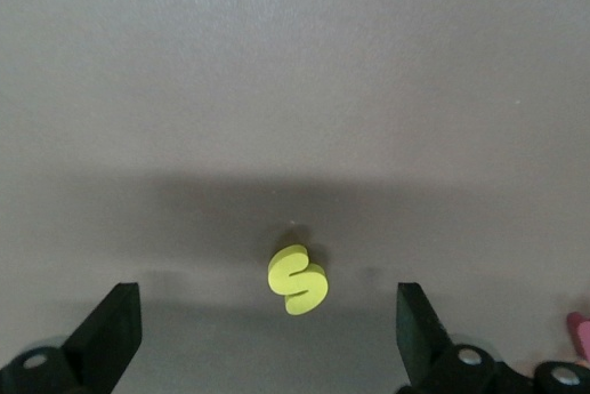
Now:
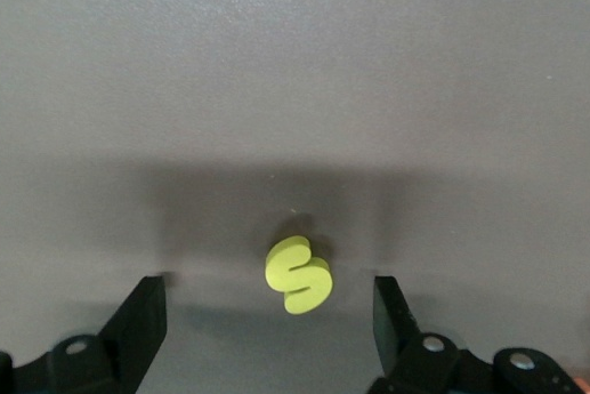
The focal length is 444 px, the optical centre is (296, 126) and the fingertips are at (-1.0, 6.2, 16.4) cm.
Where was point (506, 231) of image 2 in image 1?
[482, 238]
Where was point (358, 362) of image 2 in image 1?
[351, 358]
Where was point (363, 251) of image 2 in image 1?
[356, 258]
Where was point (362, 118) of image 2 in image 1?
[353, 139]
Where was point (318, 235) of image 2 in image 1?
[315, 244]
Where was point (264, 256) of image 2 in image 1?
[267, 263]
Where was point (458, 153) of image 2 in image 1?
[438, 169]
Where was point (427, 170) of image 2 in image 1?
[411, 185]
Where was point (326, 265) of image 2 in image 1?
[323, 271]
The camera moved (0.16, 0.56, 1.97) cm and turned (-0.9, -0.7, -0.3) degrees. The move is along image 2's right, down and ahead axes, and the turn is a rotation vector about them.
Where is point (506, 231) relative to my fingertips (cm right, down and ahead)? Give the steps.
Same point in image 1: (482, 238)
Lens distortion: small
Without the rotation = (482, 238) rotated by (0.9, 0.7, 0.3) degrees = (487, 232)
Disparity in x = 487 − 506 = -19 px
Pixels from centre = 487 − 296 = 191 px
Depth = (focal length × move right − pixels from centre × move ahead) / disparity = (444 × 0.16 − 191 × 1.97) / (-19) = (71.04 − 376.27) / (-19) = -305.23 / (-19) = 16.1 cm
Right of the camera = (x − centre x) × depth / focal length = (506 − 296) × 16.1 / 444 = 7.6 cm
Down from the camera = (y − centre y) × depth / focal length = (231 − 126) × 16.1 / 444 = 3.8 cm
From the fingertips = (right, down, depth) − fingertips = (7.6, 3.8, 16.1) − (-1.0, 6.2, 16.4) = (8.6, -2.4, -0.3) cm
Between the fingers? no
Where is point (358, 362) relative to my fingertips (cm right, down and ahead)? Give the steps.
Same point in image 1: (351, 358)
Lens distortion: small
Without the rotation = (351, 358) rotated by (0.9, 0.7, 0.3) degrees = (355, 350)
Disparity in y = 350 − 362 = -12 px
Pixels from centre = 350 − 126 = 224 px
Depth = (focal length × move down − pixels from centre × move ahead) / disparity = (444 × 0.56 − 224 × 1.97) / (-12) = (248.64 − 441.28) / (-12) = -192.64 / (-12) = 16.1 cm
Right of the camera = (x − centre x) × depth / focal length = (358 − 296) × 16.1 / 444 = 2.2 cm
Down from the camera = (y − centre y) × depth / focal length = (362 − 126) × 16.1 / 444 = 8.6 cm
From the fingertips = (right, down, depth) − fingertips = (2.2, 8.6, 16.1) − (-1.0, 6.2, 16.4) = (3.2, 2.4, -0.3) cm
Between the fingers? no
